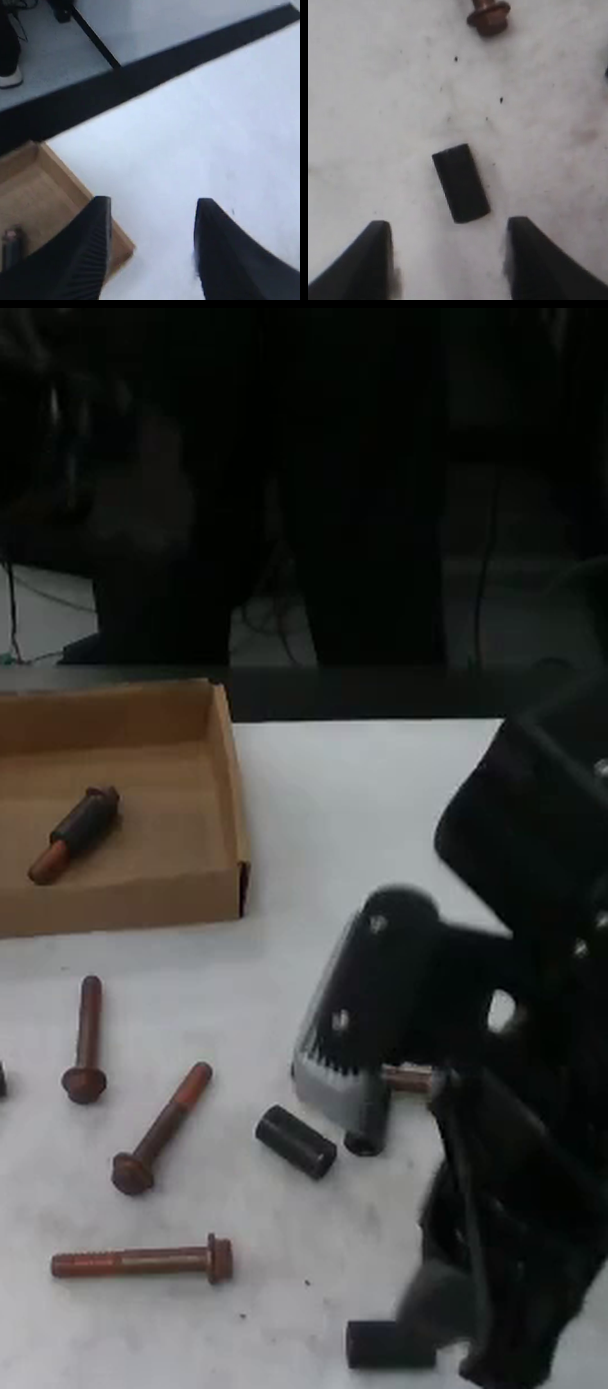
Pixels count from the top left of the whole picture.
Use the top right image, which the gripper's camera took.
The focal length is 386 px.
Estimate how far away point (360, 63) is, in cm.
19.1
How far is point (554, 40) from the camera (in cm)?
18.1
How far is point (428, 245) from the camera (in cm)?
18.8
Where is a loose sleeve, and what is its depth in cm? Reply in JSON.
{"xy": [462, 181], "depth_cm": 17.1}
